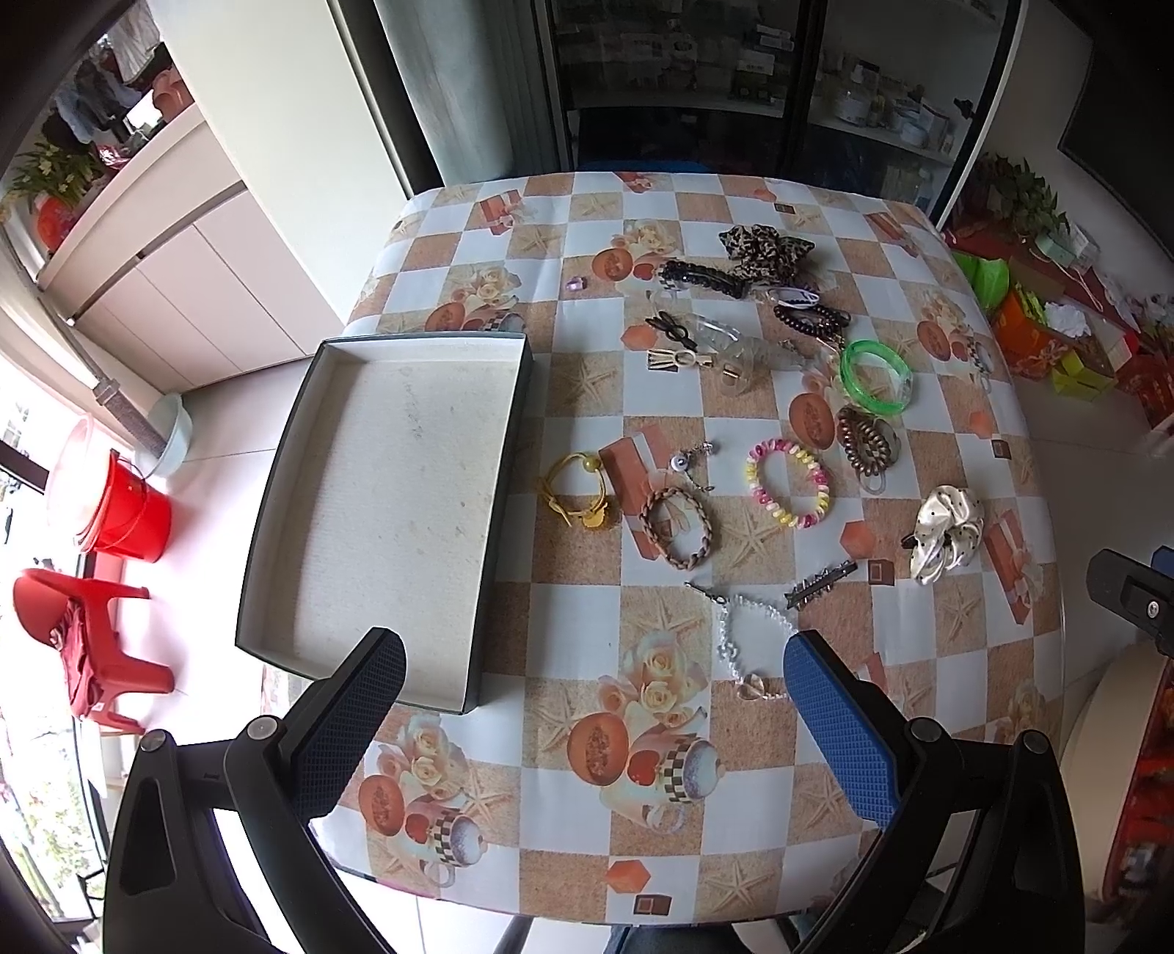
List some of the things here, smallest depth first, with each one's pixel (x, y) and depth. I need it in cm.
white satin scrunchie: [947, 534], 26.3 cm
white beaded bracelet: [750, 686], 27.6 cm
black hair clip: [819, 583], 28.8 cm
yellow bracelet: [593, 517], 32.0 cm
colorful beaded bracelet: [759, 451], 32.6 cm
green bangle: [855, 390], 33.2 cm
shallow rectangular box: [383, 501], 33.5 cm
leopard print scrunchie: [761, 254], 36.6 cm
black hair clip: [673, 272], 39.8 cm

